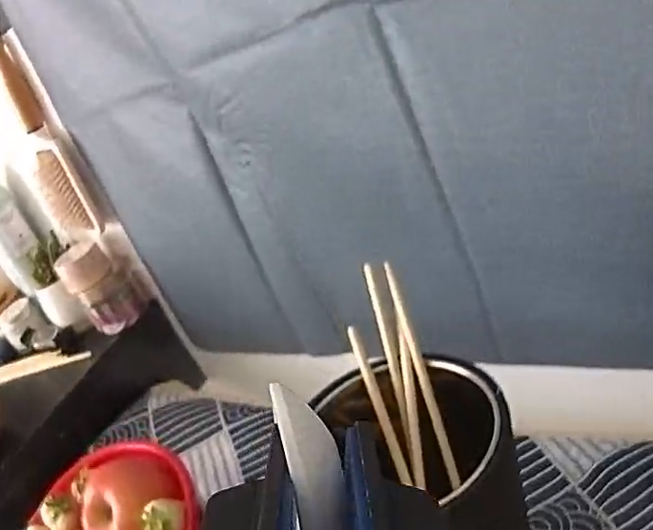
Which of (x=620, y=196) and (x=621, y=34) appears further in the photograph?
(x=620, y=196)

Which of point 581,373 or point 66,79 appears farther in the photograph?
point 66,79

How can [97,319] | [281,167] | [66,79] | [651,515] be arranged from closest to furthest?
1. [651,515]
2. [281,167]
3. [66,79]
4. [97,319]

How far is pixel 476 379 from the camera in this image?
0.889 feet

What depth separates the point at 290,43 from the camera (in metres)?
0.387

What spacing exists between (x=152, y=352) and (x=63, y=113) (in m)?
0.295

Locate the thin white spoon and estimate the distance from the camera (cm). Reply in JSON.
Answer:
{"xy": [312, 502], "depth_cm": 10.8}

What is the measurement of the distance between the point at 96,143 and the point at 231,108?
0.193 meters

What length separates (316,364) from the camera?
0.591 metres

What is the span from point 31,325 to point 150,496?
16.71 inches

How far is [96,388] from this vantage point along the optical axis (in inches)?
23.80

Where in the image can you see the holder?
(493, 436)

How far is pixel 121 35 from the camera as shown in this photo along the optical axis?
45.5cm

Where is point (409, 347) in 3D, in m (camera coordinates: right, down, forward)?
(0.041, 0.040, 0.286)

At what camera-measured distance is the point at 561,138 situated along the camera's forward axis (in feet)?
1.106

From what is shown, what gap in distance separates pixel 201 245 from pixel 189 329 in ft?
0.500

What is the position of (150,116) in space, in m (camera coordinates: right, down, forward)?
(-0.157, -0.135, 0.499)

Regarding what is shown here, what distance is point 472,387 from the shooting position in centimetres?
27.3

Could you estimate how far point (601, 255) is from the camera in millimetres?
372
